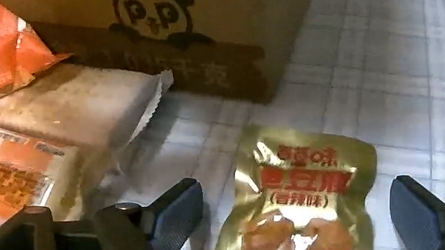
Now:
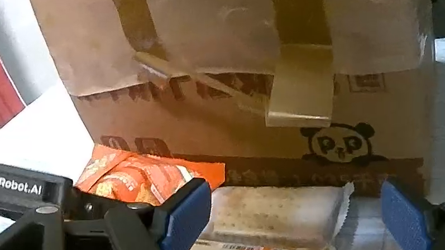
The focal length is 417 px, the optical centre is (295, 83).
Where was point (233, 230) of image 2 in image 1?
[15, 119]
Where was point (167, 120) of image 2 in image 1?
out of view
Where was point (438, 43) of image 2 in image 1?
out of view
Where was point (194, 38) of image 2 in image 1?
out of view
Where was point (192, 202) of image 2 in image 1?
on the gripper
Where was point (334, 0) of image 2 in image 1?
out of view
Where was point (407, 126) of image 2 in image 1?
out of view
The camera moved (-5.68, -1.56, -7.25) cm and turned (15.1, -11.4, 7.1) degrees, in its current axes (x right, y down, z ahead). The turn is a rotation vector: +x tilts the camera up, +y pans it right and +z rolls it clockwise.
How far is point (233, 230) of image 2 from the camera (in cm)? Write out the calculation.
Match in image 1: (15, 119)
Lens distortion: too large to triangulate
Depth ≈ 25.8 cm
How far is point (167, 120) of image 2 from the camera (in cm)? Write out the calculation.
Match in image 1: out of view, so can't triangulate
Depth ≈ 29.9 cm
